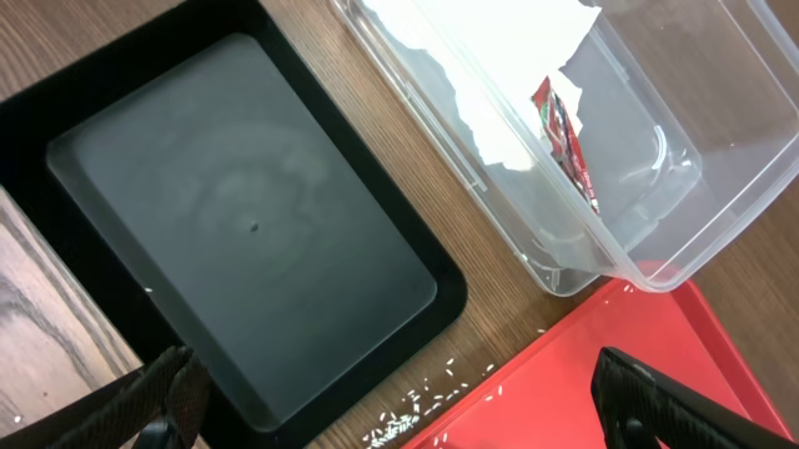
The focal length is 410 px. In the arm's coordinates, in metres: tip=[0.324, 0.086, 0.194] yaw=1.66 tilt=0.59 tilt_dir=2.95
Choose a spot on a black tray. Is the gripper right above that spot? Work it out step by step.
Black tray: pixel (170, 172)
Spot straight below the gripper: (347, 301)
Gap right in the picture ≈ -0.126 m
Gap up in the picture ≈ 0.090 m
Picture right, in the arm's axes = (cos(yaw), sin(yaw)) = (cos(1.66), sin(1.66)) = (-0.089, 0.996)
Picture up, in the arm's axes = (-sin(yaw), cos(yaw)) = (-0.996, -0.089)
Move = gap right * picture right + gap up * picture up = -0.126 * (-0.089, 0.996) + 0.090 * (-0.996, -0.089) = (-0.078, -0.134) m
Goal = tip + move = (0.324, 0.086) + (-0.078, -0.134) = (0.246, -0.048) m
Distance to move = sqrt((-0.078)^2 + (-0.134)^2) = 0.155 m
Lined up (within 0.02 m)? 0.155 >= 0.02, so no
